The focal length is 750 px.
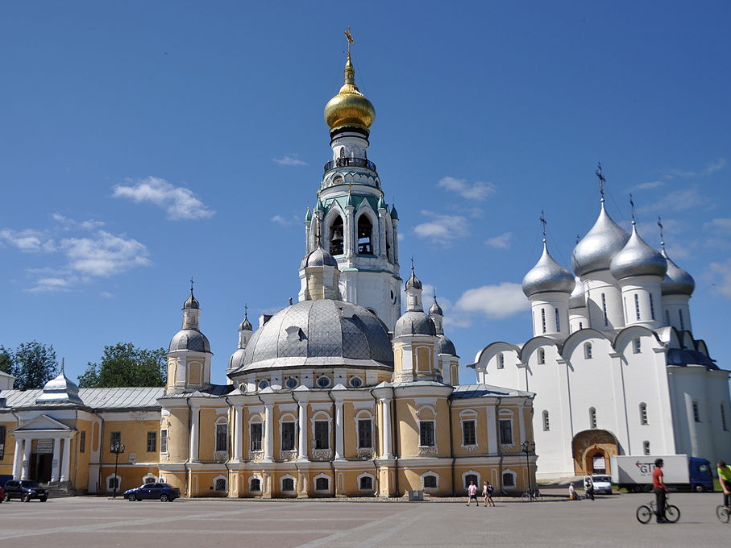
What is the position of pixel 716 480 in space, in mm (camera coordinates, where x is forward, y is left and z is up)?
(44892, -20755, -12241)

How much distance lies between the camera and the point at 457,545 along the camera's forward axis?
15688mm

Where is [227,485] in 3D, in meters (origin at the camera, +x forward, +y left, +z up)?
(43.04, 7.91, -12.13)

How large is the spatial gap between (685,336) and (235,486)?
3265cm

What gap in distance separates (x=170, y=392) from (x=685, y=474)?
96.5ft

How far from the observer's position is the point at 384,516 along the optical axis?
25.5 meters

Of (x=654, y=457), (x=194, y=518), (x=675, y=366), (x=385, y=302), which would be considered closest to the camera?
(x=194, y=518)

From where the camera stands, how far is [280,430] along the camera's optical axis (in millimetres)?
42118

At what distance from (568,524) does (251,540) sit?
28.3ft

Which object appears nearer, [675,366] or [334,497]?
[334,497]

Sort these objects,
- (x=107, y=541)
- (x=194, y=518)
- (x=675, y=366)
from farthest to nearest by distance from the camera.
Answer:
(x=675, y=366) > (x=194, y=518) > (x=107, y=541)

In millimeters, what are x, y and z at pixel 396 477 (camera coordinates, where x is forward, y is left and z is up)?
(39687, -1653, -10723)

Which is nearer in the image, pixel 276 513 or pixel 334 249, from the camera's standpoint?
pixel 276 513

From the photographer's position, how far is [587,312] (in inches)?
2216

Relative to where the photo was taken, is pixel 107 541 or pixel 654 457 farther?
pixel 654 457

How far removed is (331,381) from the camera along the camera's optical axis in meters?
43.3

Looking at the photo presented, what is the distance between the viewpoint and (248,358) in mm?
46767

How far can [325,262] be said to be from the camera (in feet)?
168

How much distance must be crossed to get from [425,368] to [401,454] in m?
4.86

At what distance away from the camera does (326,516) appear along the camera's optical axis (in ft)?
84.6

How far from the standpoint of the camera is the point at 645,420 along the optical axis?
47940 mm

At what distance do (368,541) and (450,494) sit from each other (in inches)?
941

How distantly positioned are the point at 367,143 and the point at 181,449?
1207 inches
